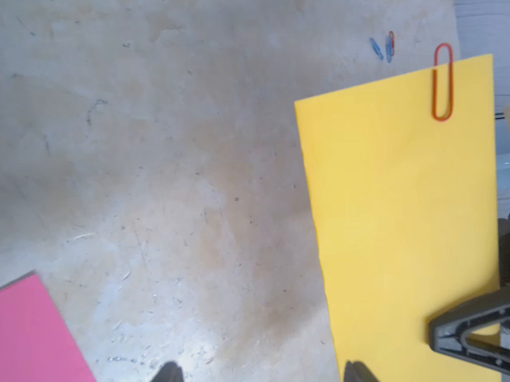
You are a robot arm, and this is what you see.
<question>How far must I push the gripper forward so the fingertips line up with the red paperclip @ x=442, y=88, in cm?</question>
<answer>Measured along the approach axis, the fingertips are short of the red paperclip @ x=442, y=88 by 6.0 centimetres.</answer>
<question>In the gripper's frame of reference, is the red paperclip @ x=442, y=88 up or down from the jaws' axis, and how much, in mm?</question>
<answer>The up/down move of the end effector in its own frame that lines it up with the red paperclip @ x=442, y=88 is 73 millimetres up.</answer>
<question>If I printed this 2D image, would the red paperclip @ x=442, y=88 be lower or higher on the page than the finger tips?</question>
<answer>The red paperclip @ x=442, y=88 is higher in the 2D image.</answer>
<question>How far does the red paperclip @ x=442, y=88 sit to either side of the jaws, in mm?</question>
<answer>The TCP must translate sideways to align with the red paperclip @ x=442, y=88, by 72 millimetres to the right.</answer>
